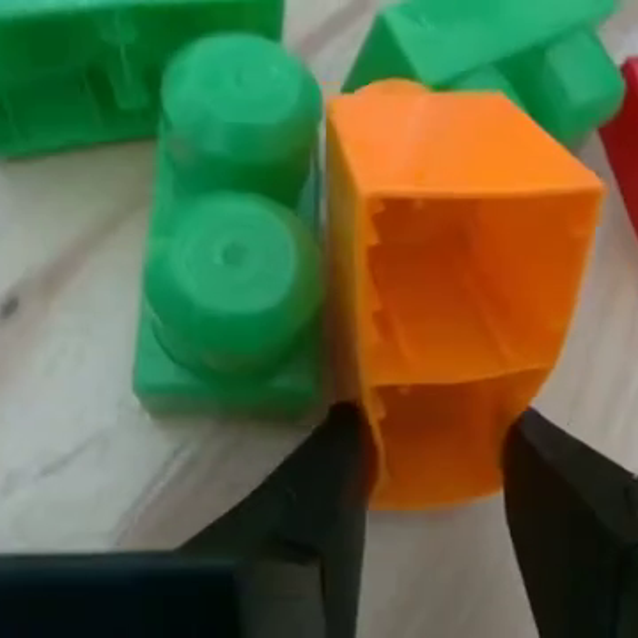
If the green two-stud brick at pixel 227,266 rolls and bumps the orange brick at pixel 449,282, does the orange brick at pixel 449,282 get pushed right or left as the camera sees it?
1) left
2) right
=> 2) right
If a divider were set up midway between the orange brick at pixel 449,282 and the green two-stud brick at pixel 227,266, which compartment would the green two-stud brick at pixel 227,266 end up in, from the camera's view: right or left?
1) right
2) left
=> 2) left
